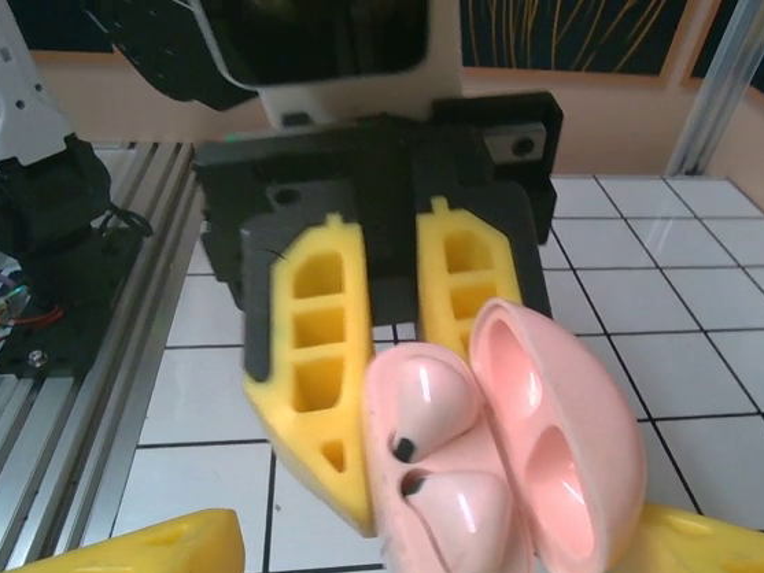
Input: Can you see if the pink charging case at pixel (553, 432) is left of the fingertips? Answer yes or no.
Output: No.
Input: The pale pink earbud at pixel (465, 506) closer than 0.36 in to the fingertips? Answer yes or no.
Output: No.
